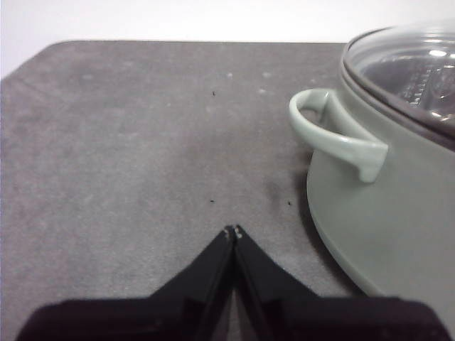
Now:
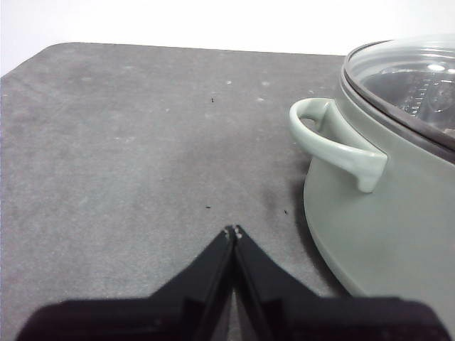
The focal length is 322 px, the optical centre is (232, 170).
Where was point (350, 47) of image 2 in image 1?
[350, 36]
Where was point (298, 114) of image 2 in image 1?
[298, 106]
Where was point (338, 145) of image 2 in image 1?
[338, 137]
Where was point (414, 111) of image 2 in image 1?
[417, 98]
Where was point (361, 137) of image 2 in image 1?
[361, 127]
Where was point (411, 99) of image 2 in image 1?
[413, 86]
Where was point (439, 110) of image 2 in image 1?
[442, 96]
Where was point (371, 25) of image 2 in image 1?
[373, 12]
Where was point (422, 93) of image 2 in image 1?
[425, 79]
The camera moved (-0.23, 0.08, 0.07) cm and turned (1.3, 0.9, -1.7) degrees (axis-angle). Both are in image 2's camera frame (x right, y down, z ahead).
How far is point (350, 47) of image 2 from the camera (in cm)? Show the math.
In image 1: (350, 36)
Lens distortion: small
Corrected for the turn = (350, 36) rotated by (-1.3, -0.9, 1.7) degrees = (347, 49)
Disparity in x = 347 − 350 = -3 px, too small to triangulate
Depth by eye ≈ 74.8 cm
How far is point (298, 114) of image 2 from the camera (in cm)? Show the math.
In image 1: (298, 106)
Lens distortion: small
Corrected for the turn = (298, 106) rotated by (-1.3, -0.9, 1.7) degrees = (294, 116)
Disparity in x = 294 − 298 = -4 px, too small to triangulate
Depth by eye ≈ 20.5 cm
